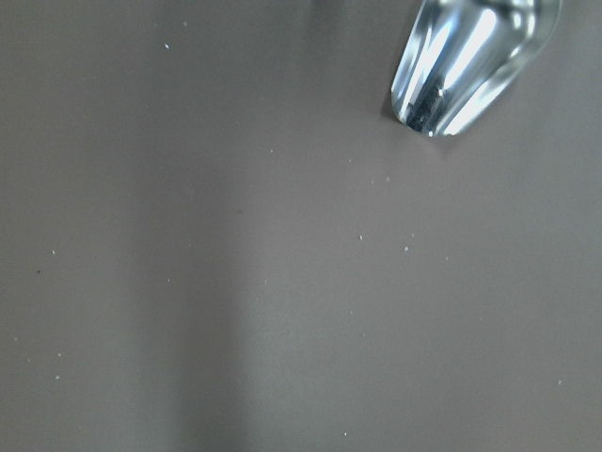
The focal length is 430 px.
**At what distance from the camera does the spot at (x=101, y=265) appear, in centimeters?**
37.3

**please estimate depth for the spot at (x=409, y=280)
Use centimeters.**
38.5

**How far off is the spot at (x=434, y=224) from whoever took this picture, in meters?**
0.380

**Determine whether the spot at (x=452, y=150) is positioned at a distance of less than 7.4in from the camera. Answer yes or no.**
No.

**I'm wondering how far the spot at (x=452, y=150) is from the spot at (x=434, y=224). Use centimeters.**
6.6

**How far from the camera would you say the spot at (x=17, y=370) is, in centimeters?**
38.1

